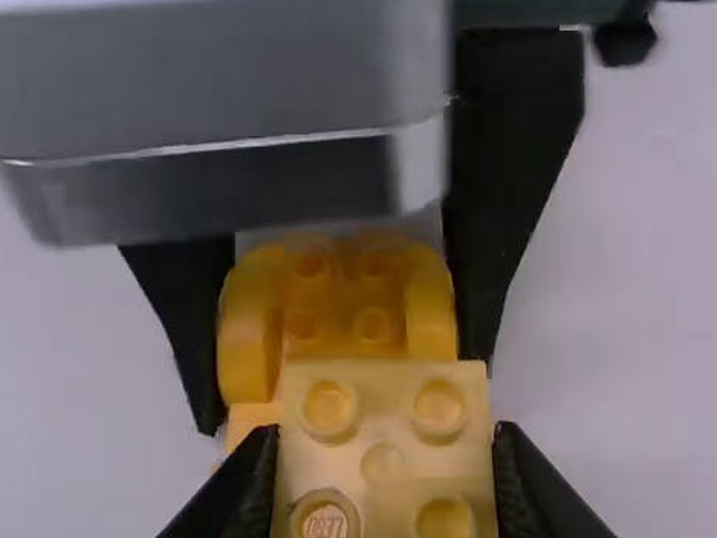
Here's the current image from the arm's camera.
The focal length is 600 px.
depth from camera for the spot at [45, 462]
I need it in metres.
0.159

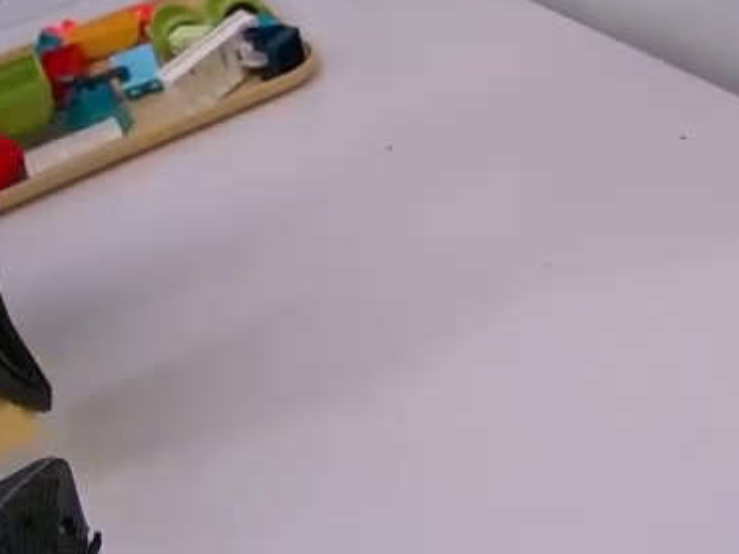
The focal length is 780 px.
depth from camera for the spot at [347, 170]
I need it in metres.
0.473

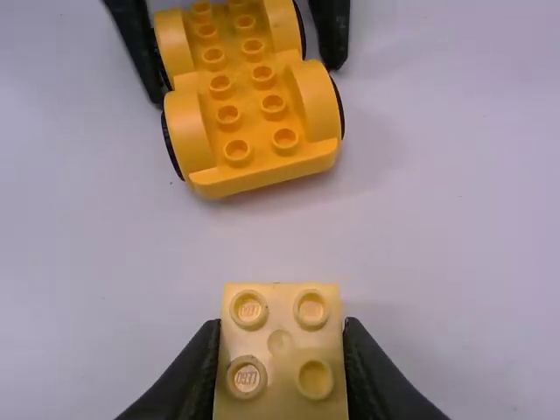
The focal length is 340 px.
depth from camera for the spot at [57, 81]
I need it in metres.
0.168

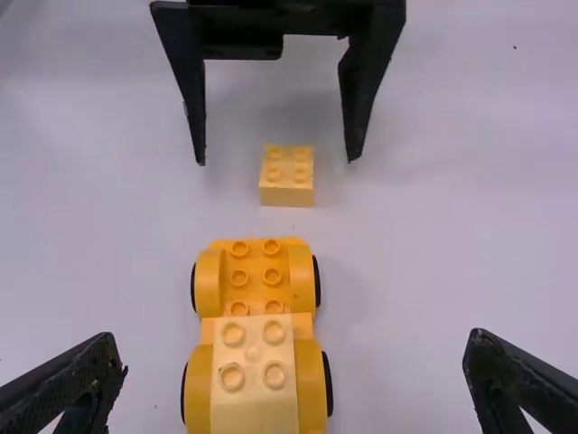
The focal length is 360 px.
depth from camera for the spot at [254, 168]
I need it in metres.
0.239

